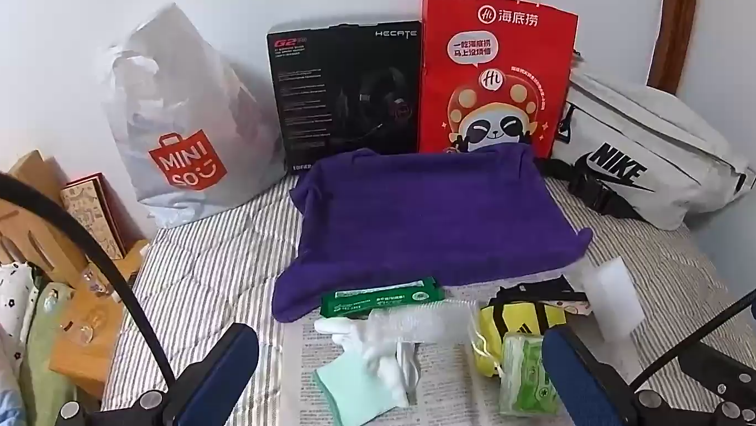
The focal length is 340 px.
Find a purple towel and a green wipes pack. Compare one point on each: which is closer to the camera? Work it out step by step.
Purple towel: pixel (435, 222), depth: about 44.9 cm
Green wipes pack: pixel (381, 296), depth: about 35.0 cm
Depths: 35.0 < 44.9
Closer: green wipes pack
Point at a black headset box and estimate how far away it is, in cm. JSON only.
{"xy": [346, 89], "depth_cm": 44.4}
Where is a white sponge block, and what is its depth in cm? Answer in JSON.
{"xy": [614, 296], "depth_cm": 30.6}
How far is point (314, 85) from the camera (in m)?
0.43
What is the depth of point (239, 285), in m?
0.38
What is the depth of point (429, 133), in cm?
50.0
